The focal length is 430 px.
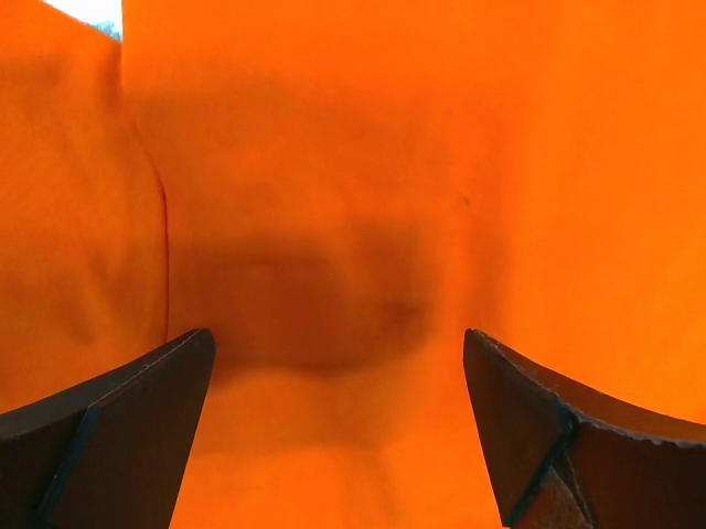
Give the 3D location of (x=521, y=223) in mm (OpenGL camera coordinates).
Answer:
(60, 17, -161)

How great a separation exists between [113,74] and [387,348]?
127 mm

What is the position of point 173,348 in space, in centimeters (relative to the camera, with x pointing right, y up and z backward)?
(-5.3, -2.3, -12.2)

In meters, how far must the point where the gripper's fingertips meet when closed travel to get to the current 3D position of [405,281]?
0.033

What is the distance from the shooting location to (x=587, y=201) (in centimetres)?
16.3

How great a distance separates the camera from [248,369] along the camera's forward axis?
6.30 inches

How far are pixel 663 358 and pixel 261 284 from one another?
0.192m

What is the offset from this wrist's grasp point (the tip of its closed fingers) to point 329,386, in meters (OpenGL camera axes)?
(-0.004, -0.022, -0.022)

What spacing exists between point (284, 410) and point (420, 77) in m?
0.131

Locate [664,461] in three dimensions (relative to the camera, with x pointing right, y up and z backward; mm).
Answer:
(38, -24, -53)

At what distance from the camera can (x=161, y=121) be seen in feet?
0.407

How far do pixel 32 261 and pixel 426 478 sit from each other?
0.177 metres

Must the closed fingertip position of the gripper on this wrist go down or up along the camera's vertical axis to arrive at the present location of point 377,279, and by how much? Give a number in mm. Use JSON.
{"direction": "up", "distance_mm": 20}

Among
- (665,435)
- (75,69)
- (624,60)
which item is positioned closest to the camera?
(665,435)

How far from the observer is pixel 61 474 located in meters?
0.072

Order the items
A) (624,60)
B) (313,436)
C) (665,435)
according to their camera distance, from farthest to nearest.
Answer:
1. (313,436)
2. (624,60)
3. (665,435)

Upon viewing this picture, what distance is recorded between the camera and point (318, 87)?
12.8cm

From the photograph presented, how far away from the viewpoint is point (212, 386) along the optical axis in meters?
0.159

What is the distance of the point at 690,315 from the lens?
198mm

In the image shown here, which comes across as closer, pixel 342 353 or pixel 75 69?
pixel 75 69

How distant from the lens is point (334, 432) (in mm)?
178

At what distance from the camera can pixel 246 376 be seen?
16.1 cm

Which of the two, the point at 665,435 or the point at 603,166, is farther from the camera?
the point at 603,166

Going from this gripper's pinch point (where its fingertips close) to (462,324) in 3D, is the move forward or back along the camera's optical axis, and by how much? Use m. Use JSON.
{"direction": "forward", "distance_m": 0.024}

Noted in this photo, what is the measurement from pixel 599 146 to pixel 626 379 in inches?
4.59

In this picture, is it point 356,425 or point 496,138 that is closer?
point 496,138

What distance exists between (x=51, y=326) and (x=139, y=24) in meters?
0.098
